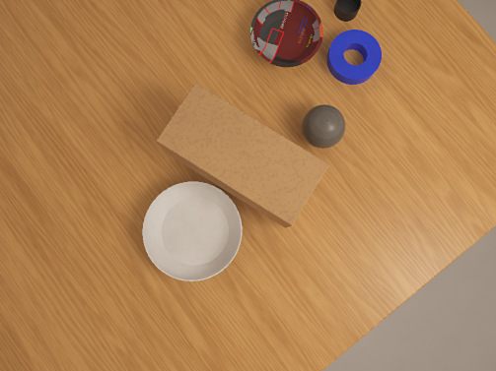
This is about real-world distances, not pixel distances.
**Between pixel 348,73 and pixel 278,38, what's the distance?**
approx. 109 mm

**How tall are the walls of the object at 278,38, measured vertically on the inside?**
approx. 20 mm

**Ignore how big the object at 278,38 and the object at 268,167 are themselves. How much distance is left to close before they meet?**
approx. 93 mm

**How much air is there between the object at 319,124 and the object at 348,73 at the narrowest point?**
approx. 51 mm

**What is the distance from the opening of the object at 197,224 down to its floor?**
approx. 25 mm

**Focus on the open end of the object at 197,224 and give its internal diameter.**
approx. 122 mm

